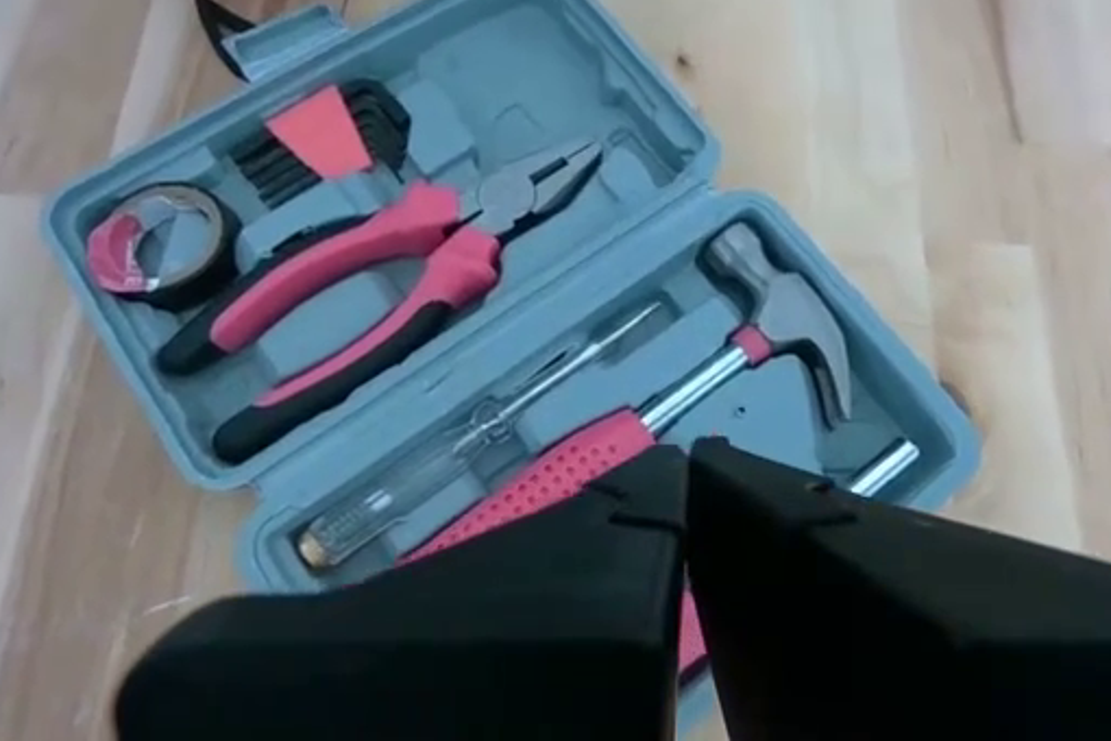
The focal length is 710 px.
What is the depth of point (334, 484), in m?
0.208
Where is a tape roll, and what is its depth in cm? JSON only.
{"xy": [175, 290], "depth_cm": 22.7}
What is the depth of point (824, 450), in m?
0.228
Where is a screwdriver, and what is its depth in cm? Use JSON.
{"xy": [343, 530], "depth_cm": 20.9}
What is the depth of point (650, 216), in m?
0.241
